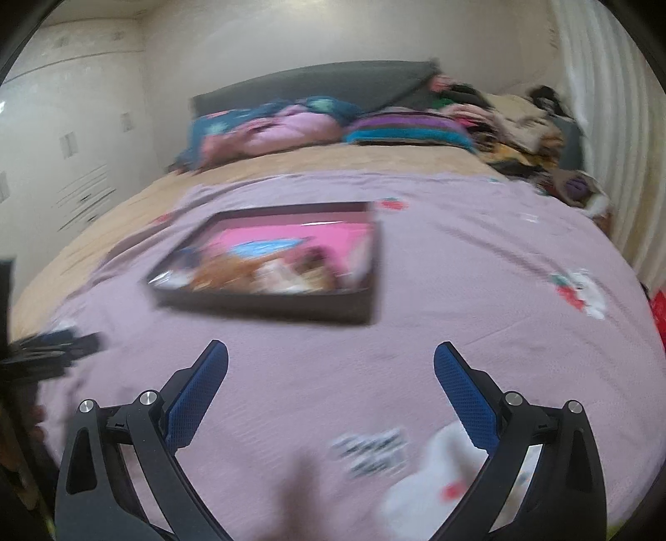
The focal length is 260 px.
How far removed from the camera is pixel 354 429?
0.158 m

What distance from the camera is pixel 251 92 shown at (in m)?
1.717

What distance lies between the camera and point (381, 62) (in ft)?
5.030

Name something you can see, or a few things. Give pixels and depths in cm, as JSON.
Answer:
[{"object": "tray", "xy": [267, 306], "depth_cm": 25.5}, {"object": "headboard", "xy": [316, 83], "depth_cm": 164.0}, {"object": "blanket", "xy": [479, 300], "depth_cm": 24.0}]

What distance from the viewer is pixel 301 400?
0.182 meters

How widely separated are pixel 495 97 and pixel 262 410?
2.189m

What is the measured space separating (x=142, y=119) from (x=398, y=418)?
10.590ft

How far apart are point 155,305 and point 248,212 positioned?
0.792ft

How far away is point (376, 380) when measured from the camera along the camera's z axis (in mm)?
190

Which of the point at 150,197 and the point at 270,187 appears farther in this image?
the point at 150,197

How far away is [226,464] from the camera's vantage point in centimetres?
13.8

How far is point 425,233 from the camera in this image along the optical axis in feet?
1.184

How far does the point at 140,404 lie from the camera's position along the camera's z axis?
2.23 inches

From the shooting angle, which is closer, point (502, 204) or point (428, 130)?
point (502, 204)

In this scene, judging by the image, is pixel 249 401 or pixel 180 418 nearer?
pixel 180 418

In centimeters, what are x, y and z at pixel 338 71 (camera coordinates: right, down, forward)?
(6.2, -160.7, 157.3)

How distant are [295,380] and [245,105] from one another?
90.51 inches

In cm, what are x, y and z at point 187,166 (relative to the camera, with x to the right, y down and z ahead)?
(-91.9, -68.5, 134.6)
